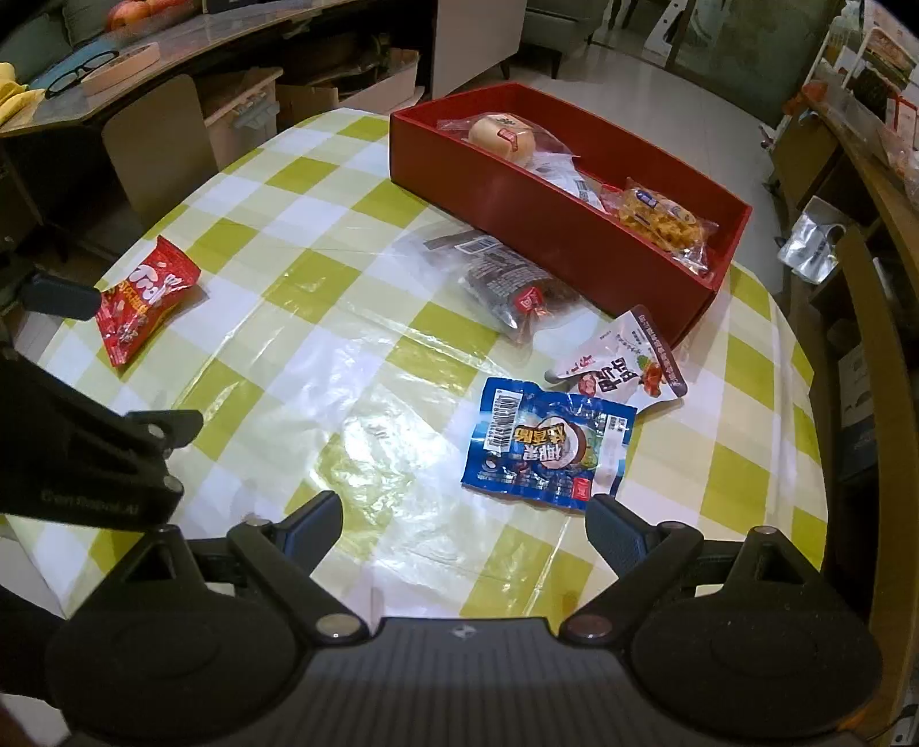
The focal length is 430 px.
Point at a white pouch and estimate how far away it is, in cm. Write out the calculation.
Pixel: (624, 365)
Edges: (592, 336), (634, 408)
Size in the image = √((634 − 592)² + (408 − 336)²) = 83 px
True size ≈ 5.2 cm
Distance from the camera = focal length × true size / size in the image = 430 × 5.2 / 83 = 26.9 cm
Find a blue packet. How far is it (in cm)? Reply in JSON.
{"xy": [549, 451], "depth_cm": 22.7}
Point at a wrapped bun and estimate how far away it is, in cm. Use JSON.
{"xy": [503, 135], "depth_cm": 30.3}
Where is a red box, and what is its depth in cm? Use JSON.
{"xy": [517, 201], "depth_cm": 28.0}
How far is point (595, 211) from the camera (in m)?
0.245
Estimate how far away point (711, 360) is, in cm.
28.8
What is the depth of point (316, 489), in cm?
22.4
